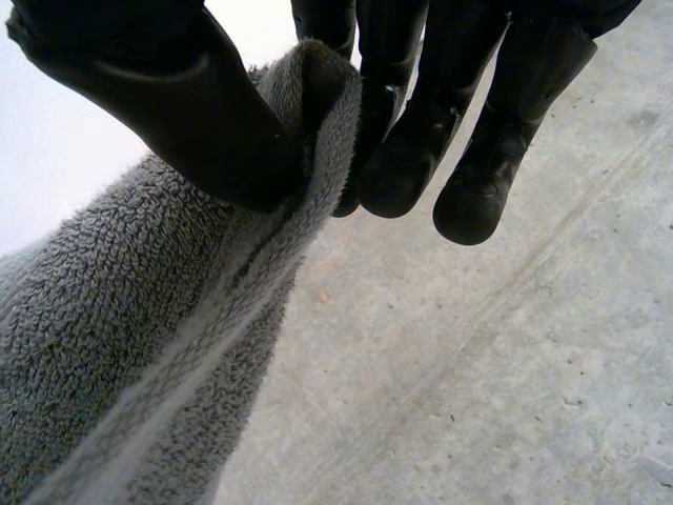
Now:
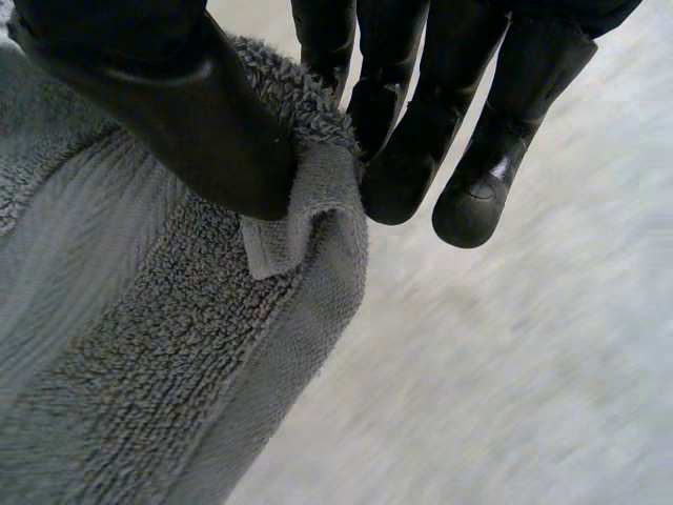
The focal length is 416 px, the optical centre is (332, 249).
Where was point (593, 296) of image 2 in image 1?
out of view
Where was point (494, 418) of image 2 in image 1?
out of view
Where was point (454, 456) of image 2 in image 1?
out of view
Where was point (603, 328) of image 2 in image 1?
out of view
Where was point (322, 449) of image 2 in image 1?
out of view
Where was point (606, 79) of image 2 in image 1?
out of view
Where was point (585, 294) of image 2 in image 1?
out of view
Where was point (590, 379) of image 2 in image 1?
out of view
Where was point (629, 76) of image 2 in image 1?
out of view
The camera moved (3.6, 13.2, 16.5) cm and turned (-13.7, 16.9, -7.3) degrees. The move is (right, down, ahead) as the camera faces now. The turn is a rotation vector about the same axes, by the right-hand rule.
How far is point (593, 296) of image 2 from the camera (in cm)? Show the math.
Match in image 1: out of view, so can't triangulate
Estimated depth ≈ 51.0 cm
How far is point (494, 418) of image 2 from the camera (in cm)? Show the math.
Match in image 1: out of view, so can't triangulate
Estimated depth ≈ 48.7 cm
